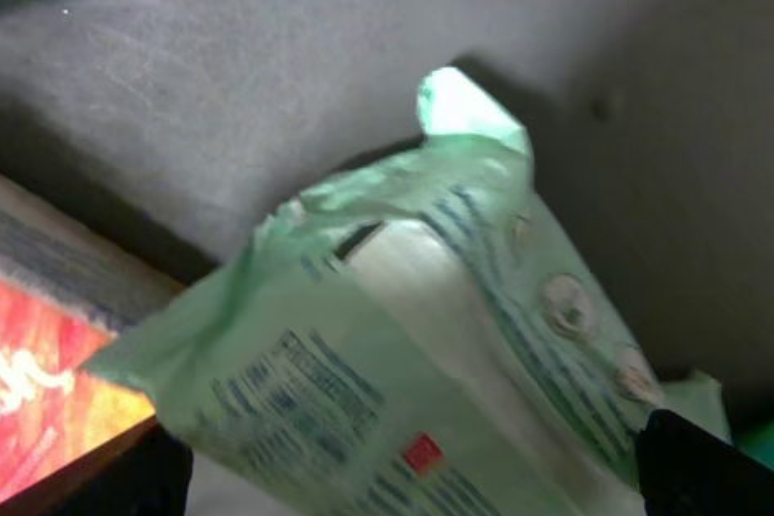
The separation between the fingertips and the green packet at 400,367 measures 1.0 in.
